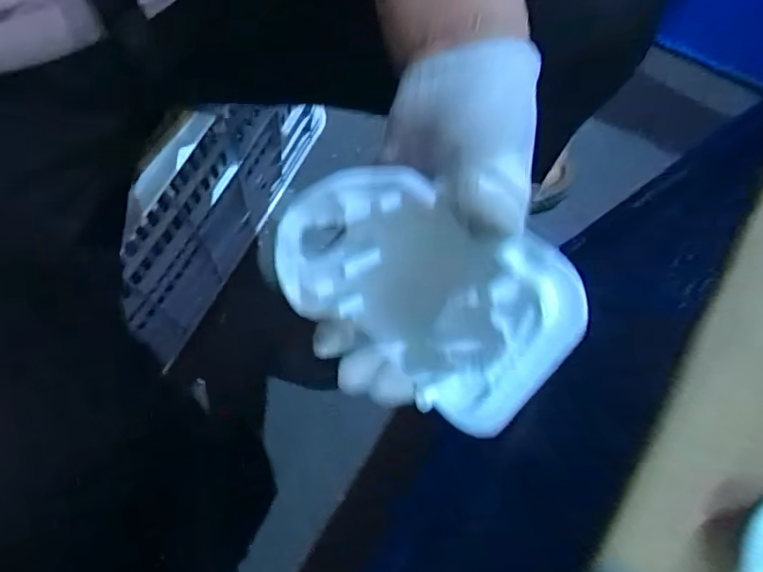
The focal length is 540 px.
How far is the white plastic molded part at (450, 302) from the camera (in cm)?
21.4
